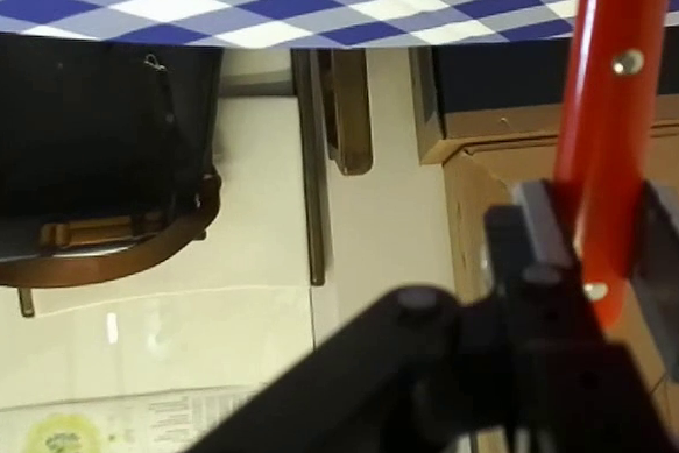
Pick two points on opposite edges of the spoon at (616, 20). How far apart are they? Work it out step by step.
True size ≈ 1.4 cm
Edge pixels: (577, 15), (663, 27)
Apparent size = √((663 - 577)² + (27 - 15)²) = 87 px
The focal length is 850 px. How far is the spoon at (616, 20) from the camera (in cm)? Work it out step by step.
Distance = focal length × true size / apparent size = 850 × 1.4 / 87 = 13.7 cm
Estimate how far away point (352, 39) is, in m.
0.54
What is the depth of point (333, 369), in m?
0.10
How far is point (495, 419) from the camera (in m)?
0.12
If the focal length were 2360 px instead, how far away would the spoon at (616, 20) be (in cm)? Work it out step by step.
Distance = focal length × true size / apparent size = 2360 × 1.4 / 87 = 38.0 cm
